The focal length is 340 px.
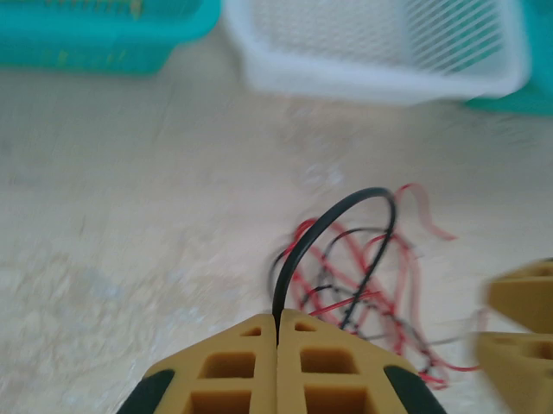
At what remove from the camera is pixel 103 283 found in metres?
0.255

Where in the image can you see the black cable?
(346,206)

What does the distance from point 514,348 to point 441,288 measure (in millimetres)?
231

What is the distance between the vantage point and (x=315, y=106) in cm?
34.2

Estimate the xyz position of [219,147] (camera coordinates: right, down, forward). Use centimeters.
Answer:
(-4.8, -5.2, 30.4)

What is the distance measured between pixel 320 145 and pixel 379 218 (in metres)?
0.096

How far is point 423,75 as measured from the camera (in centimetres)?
25.2

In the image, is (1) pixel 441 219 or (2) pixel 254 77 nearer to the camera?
(2) pixel 254 77

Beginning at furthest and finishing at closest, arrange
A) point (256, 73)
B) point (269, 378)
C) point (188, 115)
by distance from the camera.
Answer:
point (188, 115), point (256, 73), point (269, 378)

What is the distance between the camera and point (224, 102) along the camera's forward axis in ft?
1.025

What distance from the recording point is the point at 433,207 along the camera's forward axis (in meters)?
0.365

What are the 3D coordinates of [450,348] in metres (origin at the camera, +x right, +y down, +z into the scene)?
(0.180, 0.146, 0.338)

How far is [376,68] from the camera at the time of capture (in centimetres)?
23.9

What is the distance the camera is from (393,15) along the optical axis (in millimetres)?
390

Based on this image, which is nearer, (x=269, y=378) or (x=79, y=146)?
(x=269, y=378)

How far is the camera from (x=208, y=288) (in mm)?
278

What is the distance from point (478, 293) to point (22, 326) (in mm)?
419

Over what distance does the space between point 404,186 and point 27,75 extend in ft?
1.176
